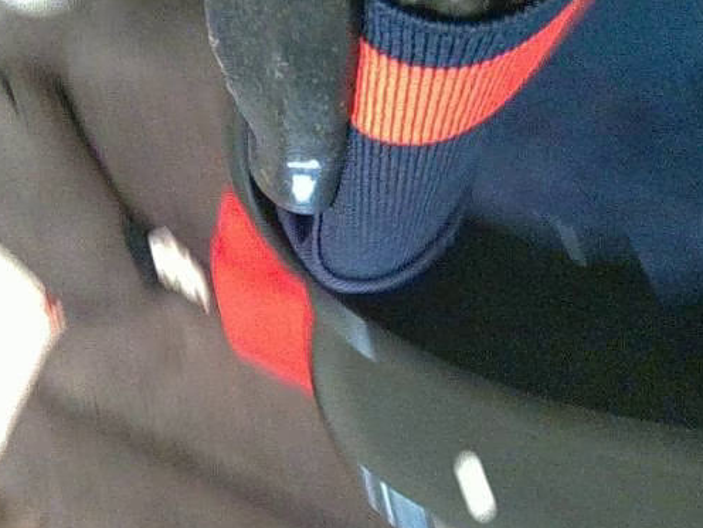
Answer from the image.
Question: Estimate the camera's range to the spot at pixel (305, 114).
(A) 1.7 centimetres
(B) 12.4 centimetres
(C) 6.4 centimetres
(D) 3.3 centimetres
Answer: C

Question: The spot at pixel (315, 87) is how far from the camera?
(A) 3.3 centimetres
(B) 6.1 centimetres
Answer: B

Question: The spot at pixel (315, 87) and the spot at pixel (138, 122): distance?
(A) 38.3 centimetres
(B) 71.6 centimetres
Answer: B

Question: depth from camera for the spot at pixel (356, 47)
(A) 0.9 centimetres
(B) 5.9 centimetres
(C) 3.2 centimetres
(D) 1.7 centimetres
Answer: B

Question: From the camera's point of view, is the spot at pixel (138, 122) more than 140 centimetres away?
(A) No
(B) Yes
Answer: A

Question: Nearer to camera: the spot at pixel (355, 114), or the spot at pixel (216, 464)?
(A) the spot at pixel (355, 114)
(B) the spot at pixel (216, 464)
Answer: A

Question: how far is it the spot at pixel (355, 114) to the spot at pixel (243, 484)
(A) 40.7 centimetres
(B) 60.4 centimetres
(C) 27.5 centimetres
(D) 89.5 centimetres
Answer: D

